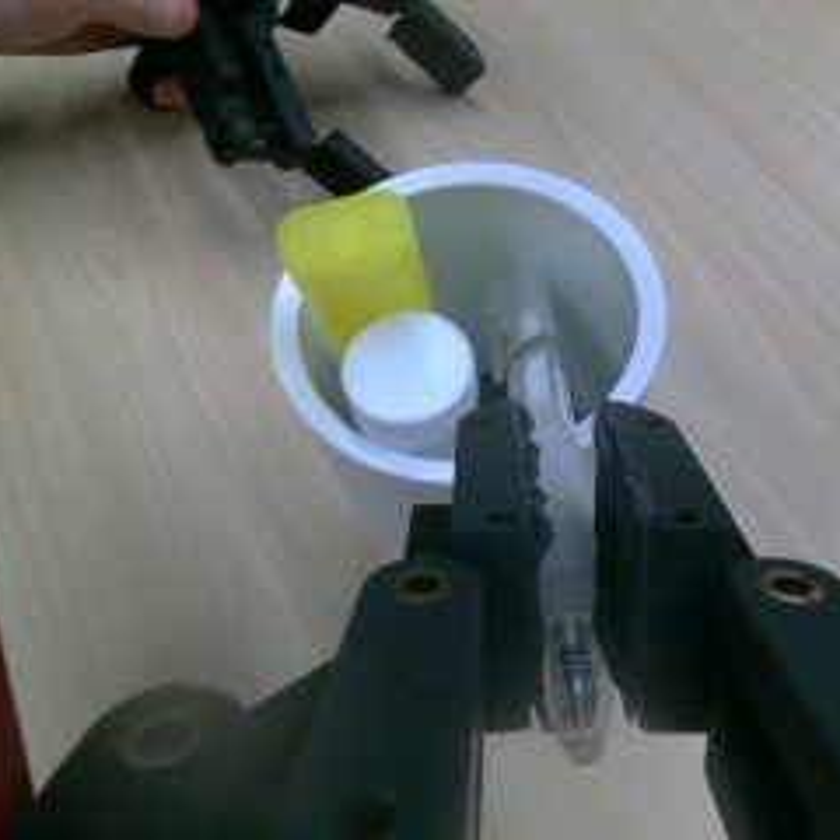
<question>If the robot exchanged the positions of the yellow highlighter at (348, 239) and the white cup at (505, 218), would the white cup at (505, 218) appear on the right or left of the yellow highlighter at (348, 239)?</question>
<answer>left</answer>
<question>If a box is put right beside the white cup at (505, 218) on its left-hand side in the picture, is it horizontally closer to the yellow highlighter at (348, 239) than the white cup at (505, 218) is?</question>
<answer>yes</answer>
